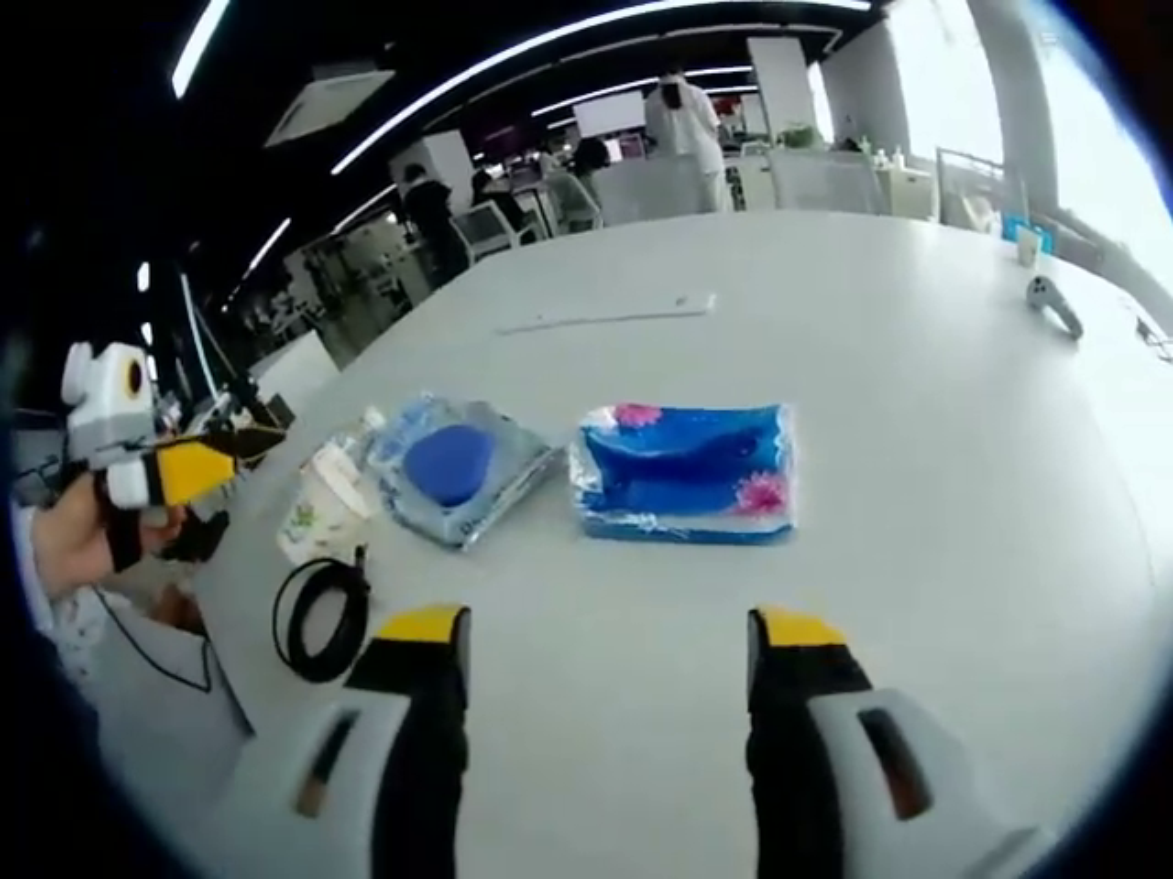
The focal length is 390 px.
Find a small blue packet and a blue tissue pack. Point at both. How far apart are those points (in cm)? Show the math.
Small blue packet: pixel (453, 504), depth ≈ 28.1 cm
Blue tissue pack: pixel (657, 471), depth ≈ 23.9 cm
Offset across the image ≈ 15.3 cm
Depth offset = 28.1 − 23.9 = 4.2 cm
Total distance = √(offset across the image² + depth offset²) = √(15.3² + 4.2²) = 15.9 cm
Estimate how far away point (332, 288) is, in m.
3.971
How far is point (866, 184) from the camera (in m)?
0.908
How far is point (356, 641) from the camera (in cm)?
20.5
